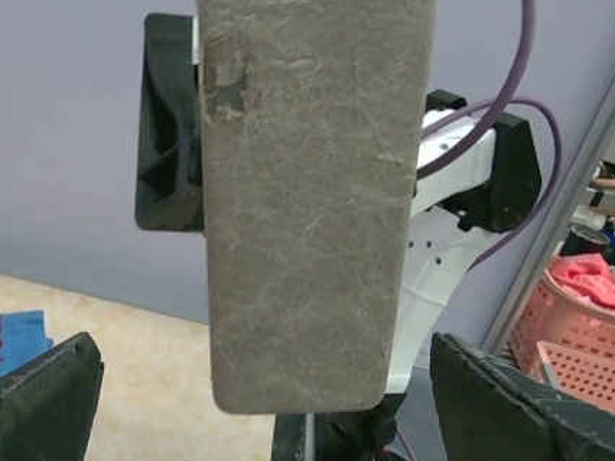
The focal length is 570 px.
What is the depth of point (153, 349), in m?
0.804
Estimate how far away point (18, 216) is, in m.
0.912
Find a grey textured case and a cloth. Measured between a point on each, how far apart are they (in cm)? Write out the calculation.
Grey textured case: pixel (316, 16), depth ~ 13.8 cm
Cloth: pixel (586, 276), depth ~ 91.8 cm
Offset across the image ~ 52.4 cm
Depth offset = 91.8 - 13.8 = 78.0 cm
Straight-line distance = sqrt(offset across the image**2 + depth offset**2) = sqrt(52.4**2 + 78.0**2) = 94.0 cm
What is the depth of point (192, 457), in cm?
64.8
